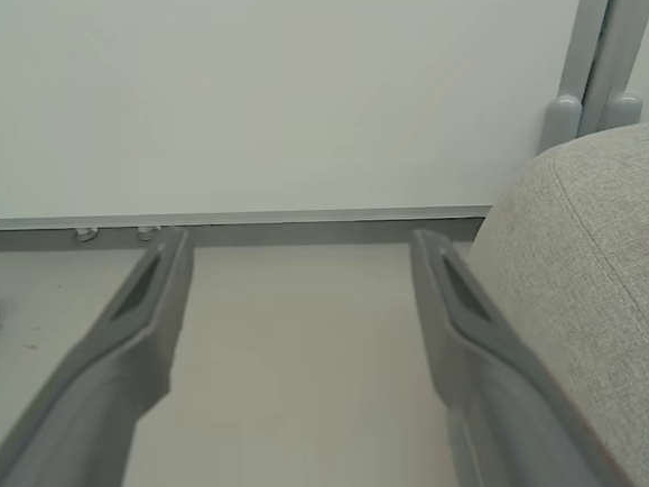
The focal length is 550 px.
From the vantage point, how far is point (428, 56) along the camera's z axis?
617 millimetres

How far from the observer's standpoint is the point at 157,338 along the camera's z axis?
8.6 cm

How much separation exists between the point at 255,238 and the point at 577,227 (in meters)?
0.558

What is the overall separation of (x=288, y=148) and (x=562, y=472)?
0.648 m

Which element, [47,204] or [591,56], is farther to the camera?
[47,204]

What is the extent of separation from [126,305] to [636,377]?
25.9 centimetres

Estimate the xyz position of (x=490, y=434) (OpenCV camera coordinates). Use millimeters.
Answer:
(21, 25, 75)

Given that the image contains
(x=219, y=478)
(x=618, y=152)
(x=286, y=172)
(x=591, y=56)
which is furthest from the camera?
(x=286, y=172)

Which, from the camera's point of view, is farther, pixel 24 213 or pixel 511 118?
pixel 24 213

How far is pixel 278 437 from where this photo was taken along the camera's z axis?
594 millimetres

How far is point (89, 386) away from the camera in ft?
0.243

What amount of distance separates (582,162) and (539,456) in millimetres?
355

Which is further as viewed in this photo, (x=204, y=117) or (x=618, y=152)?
(x=204, y=117)

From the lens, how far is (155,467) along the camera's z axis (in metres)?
0.568

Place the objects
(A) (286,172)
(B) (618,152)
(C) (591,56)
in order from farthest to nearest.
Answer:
(A) (286,172), (C) (591,56), (B) (618,152)

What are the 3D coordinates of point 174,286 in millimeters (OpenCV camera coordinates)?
(-26, 8, 96)

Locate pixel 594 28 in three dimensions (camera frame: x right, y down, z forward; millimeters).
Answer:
(296, -235, 604)

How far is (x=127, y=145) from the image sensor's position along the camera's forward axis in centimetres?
68.4

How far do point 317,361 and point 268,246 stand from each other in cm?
21.9

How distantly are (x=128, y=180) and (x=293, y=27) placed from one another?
0.305 metres

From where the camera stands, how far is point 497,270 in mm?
399

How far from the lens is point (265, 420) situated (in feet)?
1.994

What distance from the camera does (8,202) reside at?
0.743 m
